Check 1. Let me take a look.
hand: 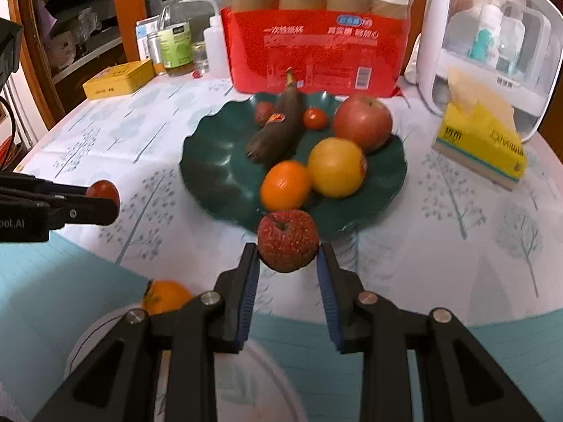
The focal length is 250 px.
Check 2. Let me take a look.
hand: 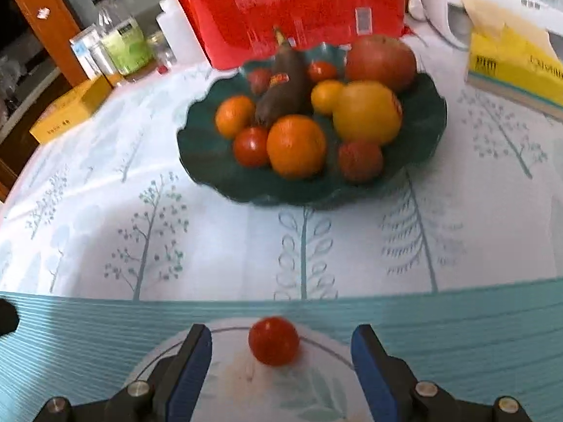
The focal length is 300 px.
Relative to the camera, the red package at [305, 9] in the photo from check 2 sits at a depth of 0.272 metres.
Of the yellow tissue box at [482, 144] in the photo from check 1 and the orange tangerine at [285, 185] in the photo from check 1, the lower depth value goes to the orange tangerine.
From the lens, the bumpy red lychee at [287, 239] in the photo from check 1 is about 0.115 metres away.
